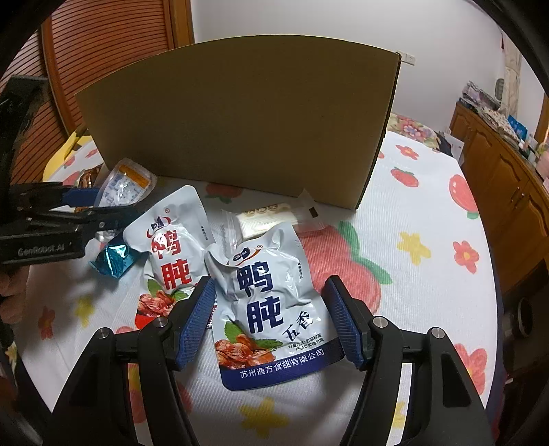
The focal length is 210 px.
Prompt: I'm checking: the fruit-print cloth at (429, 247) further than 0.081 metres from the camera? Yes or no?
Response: Yes.

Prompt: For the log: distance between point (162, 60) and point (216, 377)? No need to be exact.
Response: 0.20 metres.

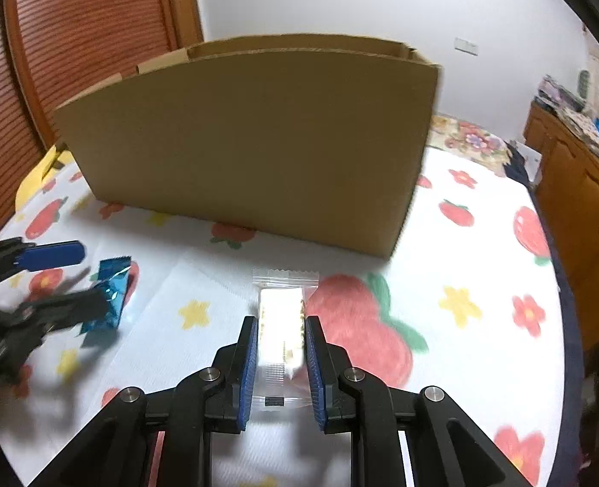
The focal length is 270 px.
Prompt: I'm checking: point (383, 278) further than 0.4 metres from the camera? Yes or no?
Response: No.

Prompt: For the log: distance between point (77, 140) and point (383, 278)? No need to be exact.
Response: 0.28 metres.

